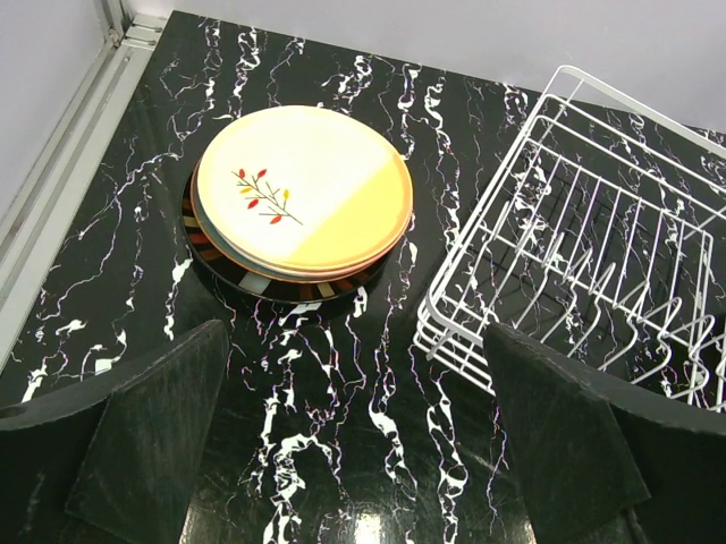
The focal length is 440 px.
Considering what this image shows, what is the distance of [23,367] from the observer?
1.170 feet

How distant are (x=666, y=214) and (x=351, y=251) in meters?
0.481

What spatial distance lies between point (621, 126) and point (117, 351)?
75.6cm

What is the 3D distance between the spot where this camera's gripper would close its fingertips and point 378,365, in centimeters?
27.9

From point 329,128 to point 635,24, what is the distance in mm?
462

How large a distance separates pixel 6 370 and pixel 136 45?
17.57 inches

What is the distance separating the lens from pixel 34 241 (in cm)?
42.0

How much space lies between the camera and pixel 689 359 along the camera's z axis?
1.628ft

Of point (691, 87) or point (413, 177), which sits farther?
point (691, 87)

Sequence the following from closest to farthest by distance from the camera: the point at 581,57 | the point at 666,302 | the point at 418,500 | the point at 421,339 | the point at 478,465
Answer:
the point at 418,500, the point at 478,465, the point at 421,339, the point at 666,302, the point at 581,57

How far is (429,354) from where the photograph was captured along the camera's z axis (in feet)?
1.403

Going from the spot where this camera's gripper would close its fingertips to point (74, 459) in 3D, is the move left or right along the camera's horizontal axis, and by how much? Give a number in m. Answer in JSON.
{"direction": "left", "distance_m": 0.043}

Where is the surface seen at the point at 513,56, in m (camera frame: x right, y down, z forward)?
(0.219, -0.324, 0.645)

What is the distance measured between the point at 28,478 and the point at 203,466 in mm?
327

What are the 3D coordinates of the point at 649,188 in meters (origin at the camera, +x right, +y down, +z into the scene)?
(0.410, -0.126, 0.630)

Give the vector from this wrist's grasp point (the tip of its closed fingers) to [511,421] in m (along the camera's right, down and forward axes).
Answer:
(0.044, 0.022, -0.023)

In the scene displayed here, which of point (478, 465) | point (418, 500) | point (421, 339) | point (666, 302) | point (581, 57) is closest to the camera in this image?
point (418, 500)

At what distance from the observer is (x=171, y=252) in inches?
17.03

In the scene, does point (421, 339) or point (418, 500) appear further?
point (421, 339)

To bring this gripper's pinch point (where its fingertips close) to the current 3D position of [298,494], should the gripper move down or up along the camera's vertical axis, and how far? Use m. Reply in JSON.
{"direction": "down", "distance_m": 0.157}

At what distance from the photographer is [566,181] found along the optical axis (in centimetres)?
60.1

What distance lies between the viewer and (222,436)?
0.363 meters

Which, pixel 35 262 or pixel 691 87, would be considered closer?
pixel 35 262

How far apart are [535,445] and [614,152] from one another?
0.680 m

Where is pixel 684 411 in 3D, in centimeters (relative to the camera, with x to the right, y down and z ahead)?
(5.5, 2.3, 7.5)

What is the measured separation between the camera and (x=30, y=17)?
453mm

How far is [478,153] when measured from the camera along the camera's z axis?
1.941ft
